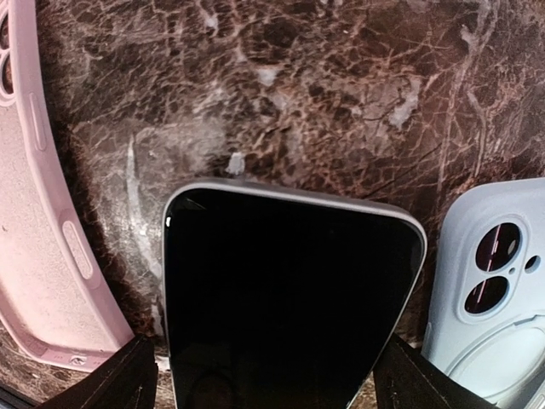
(1) how far is the phone at (x=289, y=298) away from the gripper tips
A. 33 mm
B. 56 mm
C. 95 mm
Solution: A
